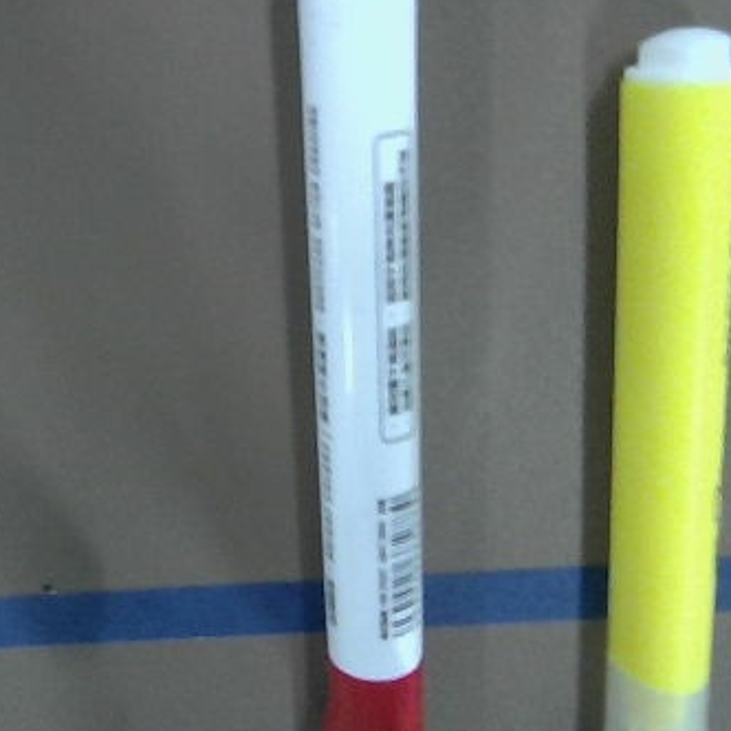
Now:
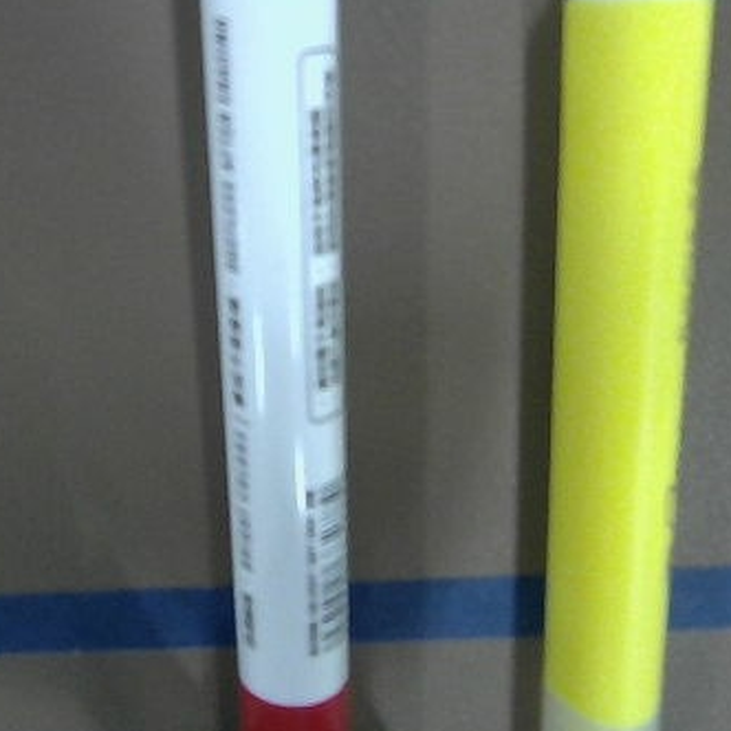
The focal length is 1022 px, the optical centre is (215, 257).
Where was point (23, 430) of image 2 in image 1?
[154, 447]
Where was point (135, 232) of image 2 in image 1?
[252, 278]
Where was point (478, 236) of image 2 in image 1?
[547, 277]
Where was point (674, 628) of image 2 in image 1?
[721, 610]
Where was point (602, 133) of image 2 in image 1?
[654, 193]
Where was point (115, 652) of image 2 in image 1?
[232, 637]
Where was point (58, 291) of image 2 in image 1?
[185, 330]
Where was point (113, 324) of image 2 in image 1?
[232, 357]
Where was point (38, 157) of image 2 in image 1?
[170, 217]
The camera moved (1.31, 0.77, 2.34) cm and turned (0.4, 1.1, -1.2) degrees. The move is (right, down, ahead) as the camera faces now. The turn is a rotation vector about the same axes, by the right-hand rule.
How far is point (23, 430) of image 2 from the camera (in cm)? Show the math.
In image 1: (154, 447)
Lens distortion: small
Corrected for the turn = (154, 447) rotated by (-0.4, -1.1, 1.2) degrees = (130, 453)
Shift in x = 130 - 23 = 107 px
Pixels from centre = 130 - 215 = -85 px
Depth = (focal length * move right - pixels from centre * move ahead) / shift = (1022 * 1.31 - (-85) * 2.34) / 107 = (1338.82 - (-198.9)) / 107 = 1537.72 / 107 = 14.4 cm
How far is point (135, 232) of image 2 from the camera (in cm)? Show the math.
In image 1: (252, 278)
Lens distortion: small
Corrected for the turn = (252, 278) rotated by (-0.4, -1.1, 1.2) degrees = (232, 286)
Shift in x = 232 - 135 = 97 px
Pixels from centre = 232 - 215 = 17 px
Depth = (focal length * move right - pixels from centre * move ahead) / shift = (1022 * 1.31 - 17 * 2.34) / 97 = (1338.82 - 39.78) / 97 = 1299.04 / 97 = 13.4 cm
